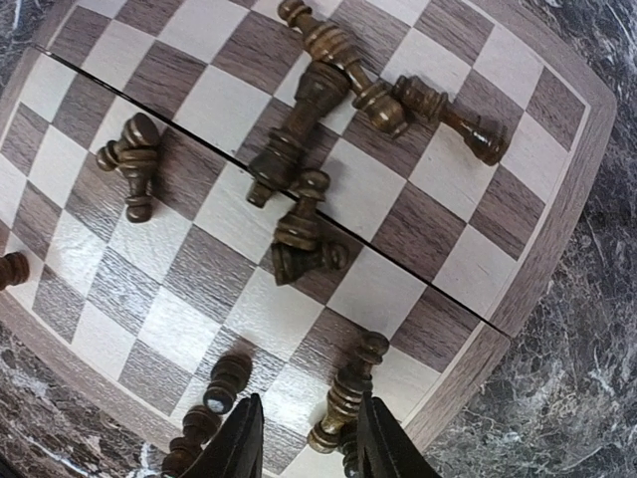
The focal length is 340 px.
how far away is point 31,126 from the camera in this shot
125 millimeters
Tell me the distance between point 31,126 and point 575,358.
335 millimeters
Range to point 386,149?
125 millimeters
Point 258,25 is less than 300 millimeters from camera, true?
yep
